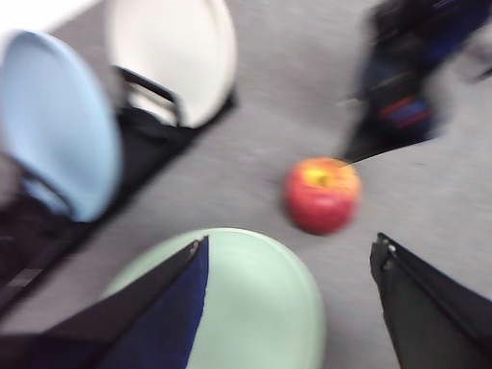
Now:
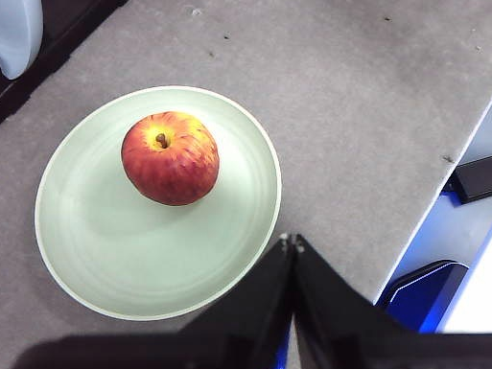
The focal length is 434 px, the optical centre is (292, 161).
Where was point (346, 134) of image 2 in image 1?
hidden
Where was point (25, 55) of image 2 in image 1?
[98, 200]
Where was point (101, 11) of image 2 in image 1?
[166, 159]
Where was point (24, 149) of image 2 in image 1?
[83, 285]
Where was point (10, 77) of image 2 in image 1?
[81, 218]
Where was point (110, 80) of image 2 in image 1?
[168, 220]
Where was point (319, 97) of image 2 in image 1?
[361, 241]
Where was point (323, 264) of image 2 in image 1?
on the gripper
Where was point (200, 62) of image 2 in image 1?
[250, 205]
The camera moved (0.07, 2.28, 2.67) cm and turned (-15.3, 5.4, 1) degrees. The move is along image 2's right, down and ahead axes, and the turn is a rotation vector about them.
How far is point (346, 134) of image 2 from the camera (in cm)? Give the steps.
Match in image 1: hidden, so can't triangulate
Depth ~ 39.9 cm
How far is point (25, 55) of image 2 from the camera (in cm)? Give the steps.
Match in image 1: (98, 200)
Lens distortion: small
Without the rotation = (98, 200) rotated by (15.3, -5.4, -1) degrees = (44, 86)
Parallax in y = 86 - 55 = 31 px
Pixels from centre = 86 - 161 = -75 px
Depth = (focal length * move down - pixels from centre * move ahead) / parallax = (434 * 2.28 - (-75) * 2.67) / 31 = (989.52 - (-200.25)) / 31 = 1189.77 / 31 = 38.4 cm
